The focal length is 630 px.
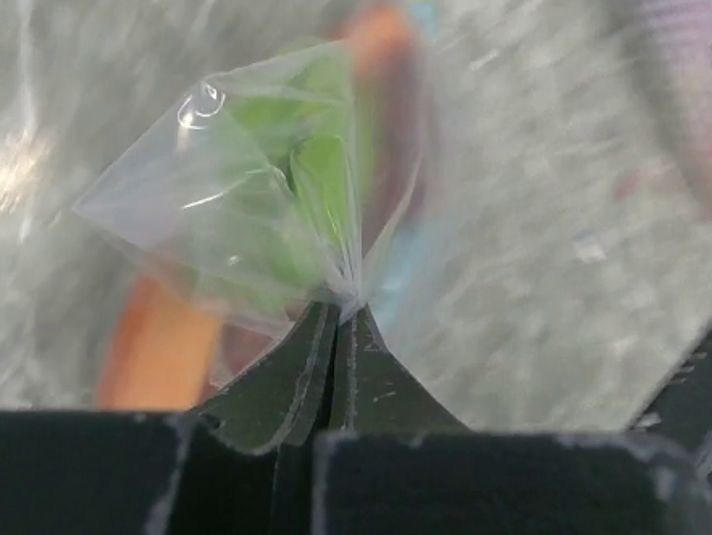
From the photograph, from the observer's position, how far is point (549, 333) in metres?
0.388

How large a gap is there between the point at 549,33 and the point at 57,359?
312 millimetres

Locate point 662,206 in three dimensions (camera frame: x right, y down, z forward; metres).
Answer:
(0.204, -0.041, 0.412)

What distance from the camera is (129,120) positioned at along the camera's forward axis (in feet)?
0.914

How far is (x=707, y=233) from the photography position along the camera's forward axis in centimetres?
43.2

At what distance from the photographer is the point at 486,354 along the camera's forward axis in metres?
0.372

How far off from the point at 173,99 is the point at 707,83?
12.41 inches

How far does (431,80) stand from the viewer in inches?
13.14

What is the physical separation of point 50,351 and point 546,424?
0.935ft

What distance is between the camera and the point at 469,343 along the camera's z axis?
1.200 ft

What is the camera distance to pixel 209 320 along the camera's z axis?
0.284m

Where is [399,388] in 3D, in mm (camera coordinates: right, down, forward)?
(6, 17, 91)

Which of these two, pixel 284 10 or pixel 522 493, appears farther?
pixel 284 10

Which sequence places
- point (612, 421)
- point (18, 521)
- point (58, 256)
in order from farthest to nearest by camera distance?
point (612, 421), point (58, 256), point (18, 521)

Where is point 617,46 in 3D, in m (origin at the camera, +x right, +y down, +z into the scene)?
(0.162, -0.137, 0.380)

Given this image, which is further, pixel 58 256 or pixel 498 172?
pixel 498 172

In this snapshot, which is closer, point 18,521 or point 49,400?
point 18,521

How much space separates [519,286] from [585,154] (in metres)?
0.092

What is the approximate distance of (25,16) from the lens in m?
0.257

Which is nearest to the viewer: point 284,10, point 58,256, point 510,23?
point 58,256

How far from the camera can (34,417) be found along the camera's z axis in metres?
0.035

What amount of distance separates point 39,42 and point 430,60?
18.7 cm

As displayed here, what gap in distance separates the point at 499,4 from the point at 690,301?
24.6 centimetres
